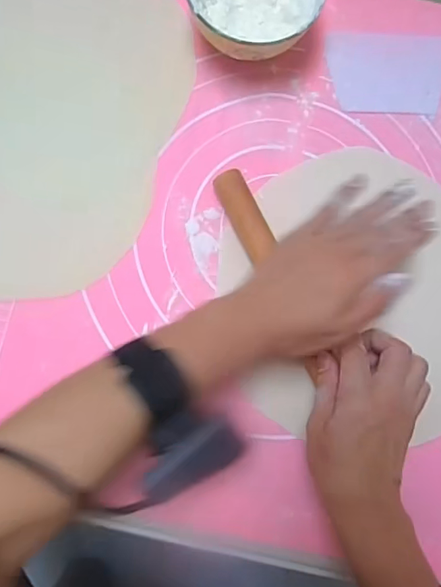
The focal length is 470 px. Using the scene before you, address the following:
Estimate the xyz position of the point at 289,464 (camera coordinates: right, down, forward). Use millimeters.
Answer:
(58, 142, 399)

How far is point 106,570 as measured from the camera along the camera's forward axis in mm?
804

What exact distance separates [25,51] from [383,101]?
0.320 metres

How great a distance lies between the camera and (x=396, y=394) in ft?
1.094

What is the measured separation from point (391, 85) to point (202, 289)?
260mm

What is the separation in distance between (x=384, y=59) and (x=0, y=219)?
0.376m

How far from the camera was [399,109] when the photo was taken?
1.418ft

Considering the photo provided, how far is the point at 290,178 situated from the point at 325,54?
12.6 centimetres

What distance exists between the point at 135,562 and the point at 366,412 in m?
0.673

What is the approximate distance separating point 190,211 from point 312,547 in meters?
0.293

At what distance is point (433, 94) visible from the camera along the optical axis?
436mm

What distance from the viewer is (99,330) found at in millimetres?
400

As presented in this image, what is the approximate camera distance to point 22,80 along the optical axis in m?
0.393

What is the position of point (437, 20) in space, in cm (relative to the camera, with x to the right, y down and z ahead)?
(20.7, -26.1, 44.4)

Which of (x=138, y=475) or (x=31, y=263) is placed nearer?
(x=138, y=475)

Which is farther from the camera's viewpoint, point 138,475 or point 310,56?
point 310,56

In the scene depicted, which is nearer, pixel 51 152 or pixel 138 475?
pixel 138 475

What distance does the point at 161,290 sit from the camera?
0.407 m

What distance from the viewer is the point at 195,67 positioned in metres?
0.428

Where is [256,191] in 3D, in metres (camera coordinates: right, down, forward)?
(0.032, -0.091, 0.416)

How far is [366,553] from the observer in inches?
11.99

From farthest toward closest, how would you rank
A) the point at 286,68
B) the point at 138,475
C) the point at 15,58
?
the point at 286,68 > the point at 15,58 > the point at 138,475

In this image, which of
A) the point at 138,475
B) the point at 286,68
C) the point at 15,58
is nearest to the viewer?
the point at 138,475
